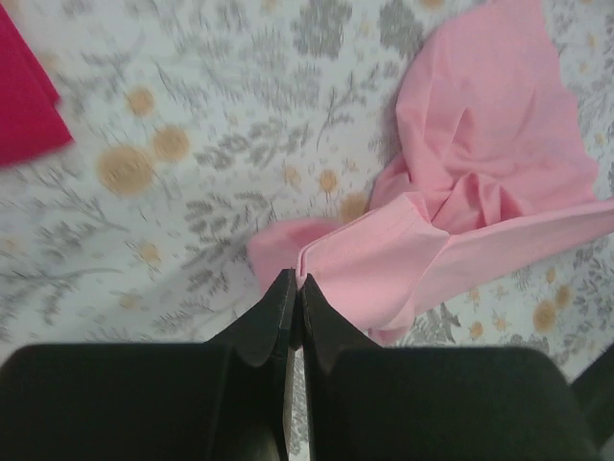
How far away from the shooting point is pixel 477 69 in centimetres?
41.5

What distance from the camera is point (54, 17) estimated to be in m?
0.270

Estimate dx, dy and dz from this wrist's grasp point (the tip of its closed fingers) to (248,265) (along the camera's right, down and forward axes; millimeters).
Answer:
(-43, 10, 180)

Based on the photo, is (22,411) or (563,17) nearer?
(22,411)

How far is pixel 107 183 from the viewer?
0.938 feet

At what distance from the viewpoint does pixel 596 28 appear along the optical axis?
49.9cm

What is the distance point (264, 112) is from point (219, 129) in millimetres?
43

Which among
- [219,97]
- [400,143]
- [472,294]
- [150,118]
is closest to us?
[150,118]

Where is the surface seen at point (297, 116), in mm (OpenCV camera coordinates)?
(-1, -107, 342)

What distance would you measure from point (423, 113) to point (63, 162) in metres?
0.319

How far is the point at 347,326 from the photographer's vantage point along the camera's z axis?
91mm

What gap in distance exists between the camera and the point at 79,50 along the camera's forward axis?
27.6cm

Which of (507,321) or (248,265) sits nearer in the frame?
(248,265)

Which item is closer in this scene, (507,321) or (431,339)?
(431,339)

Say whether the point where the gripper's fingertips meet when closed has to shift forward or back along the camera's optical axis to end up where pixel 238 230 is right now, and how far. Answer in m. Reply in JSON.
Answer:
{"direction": "forward", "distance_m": 0.175}

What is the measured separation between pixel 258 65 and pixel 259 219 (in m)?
0.134

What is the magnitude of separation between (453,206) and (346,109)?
0.144m

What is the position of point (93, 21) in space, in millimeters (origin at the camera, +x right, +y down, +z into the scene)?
(-155, -159, 279)

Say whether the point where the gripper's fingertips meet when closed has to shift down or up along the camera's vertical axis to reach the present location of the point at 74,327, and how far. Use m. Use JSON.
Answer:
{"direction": "down", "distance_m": 0.052}

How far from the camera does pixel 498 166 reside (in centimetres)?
41.8

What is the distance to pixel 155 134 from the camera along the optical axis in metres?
0.298

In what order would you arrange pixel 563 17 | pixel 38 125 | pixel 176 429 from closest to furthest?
1. pixel 176 429
2. pixel 38 125
3. pixel 563 17

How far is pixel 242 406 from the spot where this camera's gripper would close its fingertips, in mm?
107

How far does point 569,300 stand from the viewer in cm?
49.3

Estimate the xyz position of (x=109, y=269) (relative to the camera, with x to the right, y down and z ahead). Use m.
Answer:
(-0.146, 0.027, 0.288)

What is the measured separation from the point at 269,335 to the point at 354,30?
360 millimetres
